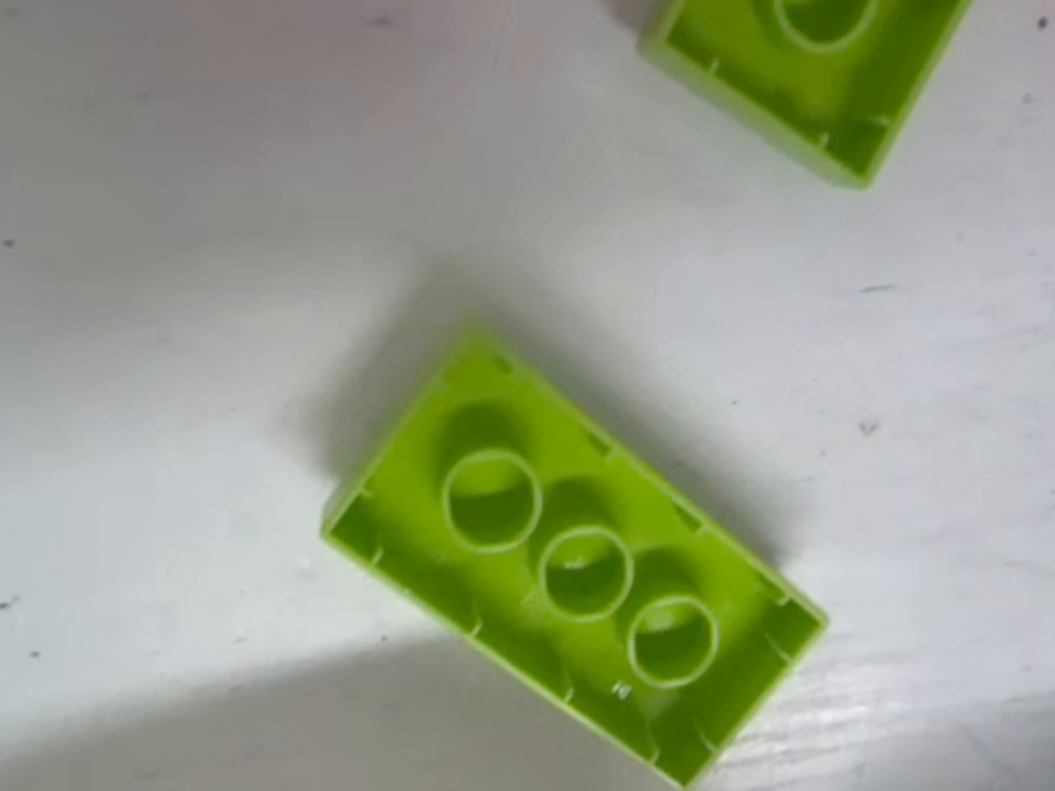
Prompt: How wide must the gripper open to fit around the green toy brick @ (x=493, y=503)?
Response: Close to 31 mm.

